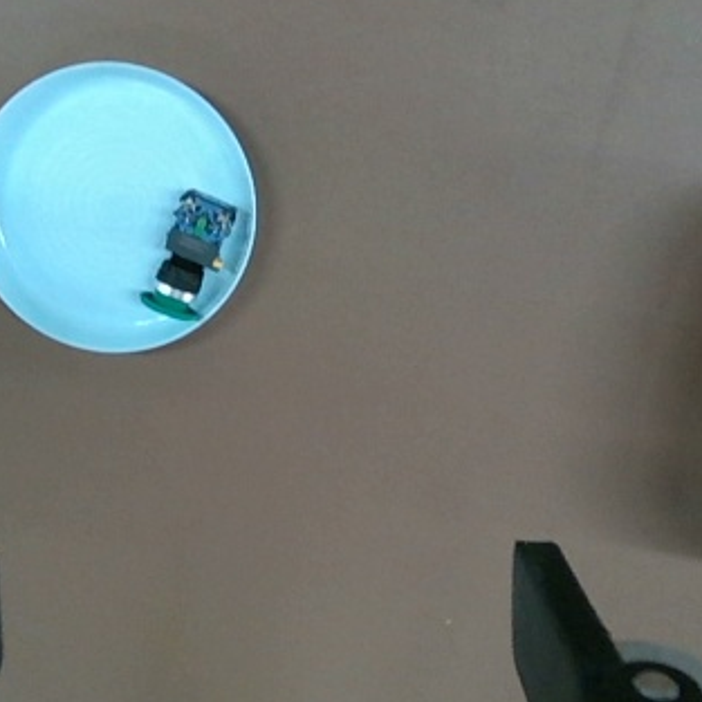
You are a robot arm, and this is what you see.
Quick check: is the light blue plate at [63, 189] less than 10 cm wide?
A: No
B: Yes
A
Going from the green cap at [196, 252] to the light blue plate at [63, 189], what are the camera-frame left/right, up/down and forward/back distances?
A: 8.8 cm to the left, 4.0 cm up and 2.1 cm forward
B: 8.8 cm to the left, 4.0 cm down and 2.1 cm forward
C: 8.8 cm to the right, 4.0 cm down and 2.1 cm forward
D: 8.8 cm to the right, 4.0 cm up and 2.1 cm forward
A
